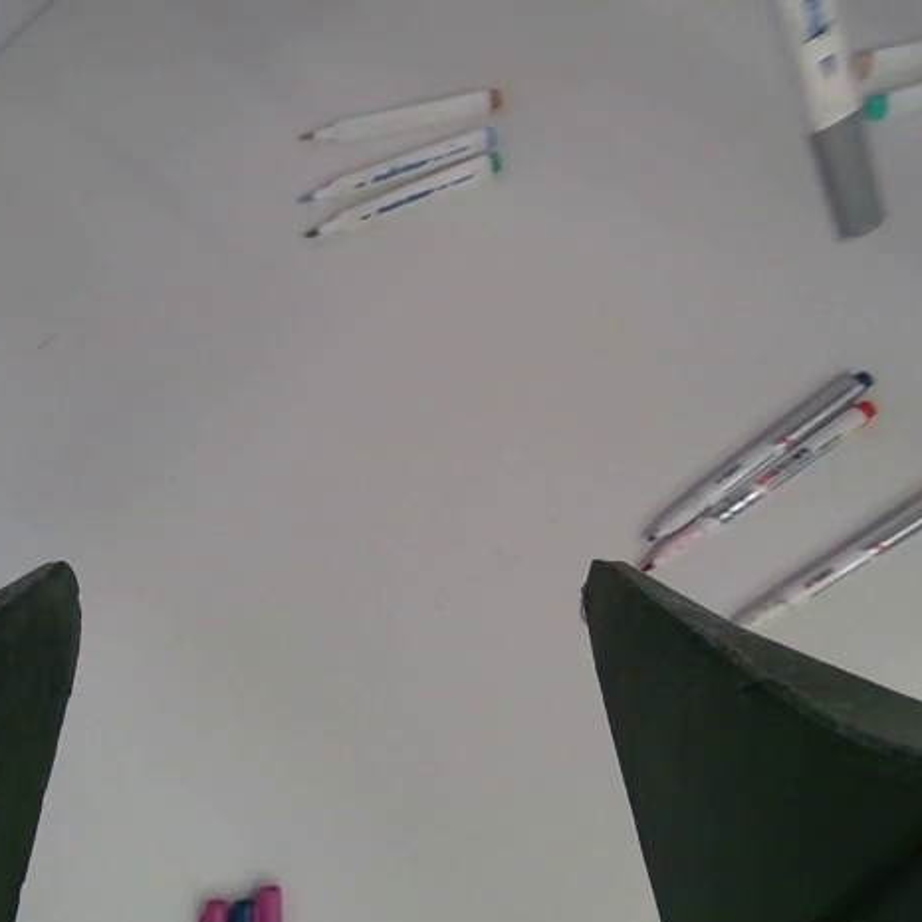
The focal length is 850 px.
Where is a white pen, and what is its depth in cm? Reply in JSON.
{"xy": [849, 385], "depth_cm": 40.7}
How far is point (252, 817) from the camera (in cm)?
40.3
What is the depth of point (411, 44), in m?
0.495
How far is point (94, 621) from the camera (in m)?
0.438
